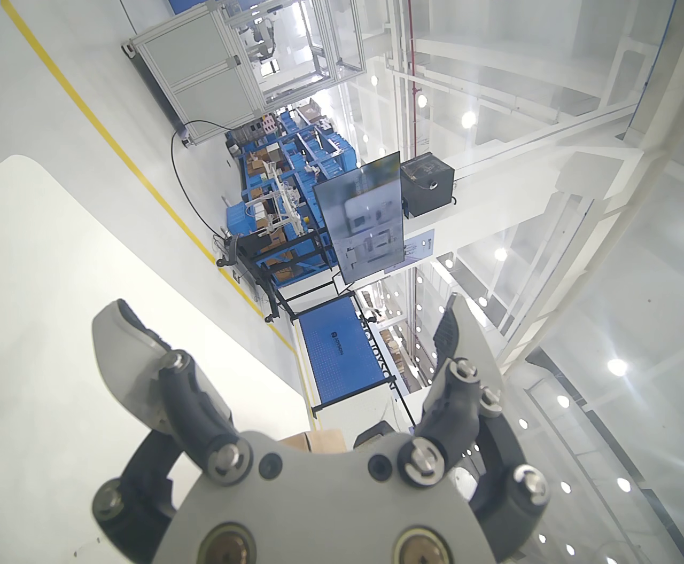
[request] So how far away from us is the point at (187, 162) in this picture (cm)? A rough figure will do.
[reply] Around 247 centimeters
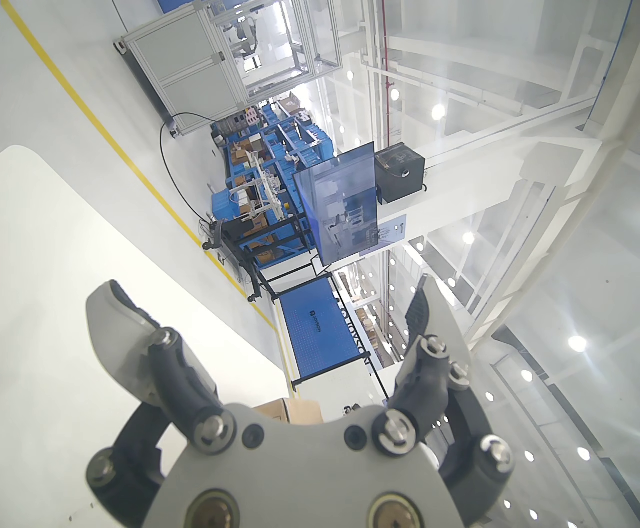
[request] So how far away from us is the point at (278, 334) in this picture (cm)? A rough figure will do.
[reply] Around 383 centimeters
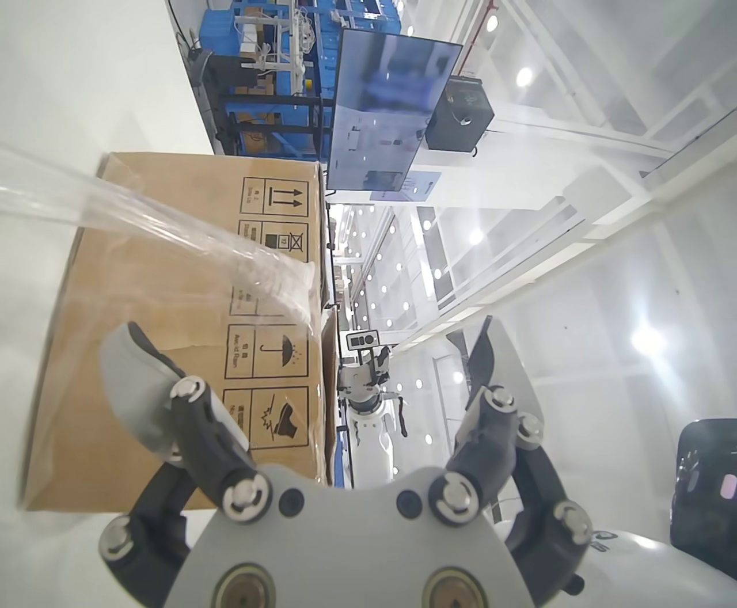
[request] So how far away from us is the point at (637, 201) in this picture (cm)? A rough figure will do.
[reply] Around 323 centimeters
